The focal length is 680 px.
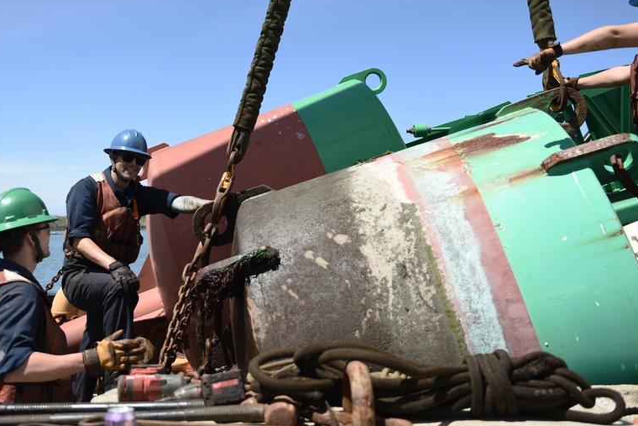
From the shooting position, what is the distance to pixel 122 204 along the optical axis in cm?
412

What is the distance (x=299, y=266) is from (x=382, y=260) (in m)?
0.31

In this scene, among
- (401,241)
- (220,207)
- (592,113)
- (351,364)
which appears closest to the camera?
(351,364)

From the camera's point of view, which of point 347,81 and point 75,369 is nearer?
point 75,369

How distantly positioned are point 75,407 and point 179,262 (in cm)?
178

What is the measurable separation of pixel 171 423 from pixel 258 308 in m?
0.53

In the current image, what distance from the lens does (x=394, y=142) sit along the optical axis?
4.34 m

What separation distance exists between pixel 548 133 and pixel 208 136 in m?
2.29

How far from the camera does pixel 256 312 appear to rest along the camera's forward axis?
8.10 feet

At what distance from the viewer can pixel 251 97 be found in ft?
10.5

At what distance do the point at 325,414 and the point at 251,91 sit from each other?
5.48 feet

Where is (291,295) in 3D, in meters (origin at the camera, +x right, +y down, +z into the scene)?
(-0.10, 0.29, 2.44)

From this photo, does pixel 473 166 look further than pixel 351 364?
Yes

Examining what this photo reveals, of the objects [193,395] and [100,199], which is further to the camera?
[100,199]

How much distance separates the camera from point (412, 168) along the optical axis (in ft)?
8.85

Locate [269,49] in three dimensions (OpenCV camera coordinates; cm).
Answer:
(-23, -78, 322)

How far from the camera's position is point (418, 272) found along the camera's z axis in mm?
2375

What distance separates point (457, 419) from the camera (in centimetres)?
213

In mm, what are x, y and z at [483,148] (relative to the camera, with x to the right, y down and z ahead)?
(662, -259, 2693)

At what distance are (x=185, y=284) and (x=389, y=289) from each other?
0.97 meters

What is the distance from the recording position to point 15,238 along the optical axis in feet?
9.63

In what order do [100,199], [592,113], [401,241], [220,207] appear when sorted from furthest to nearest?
[592,113] → [100,199] → [220,207] → [401,241]

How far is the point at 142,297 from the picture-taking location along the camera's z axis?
17.2 ft
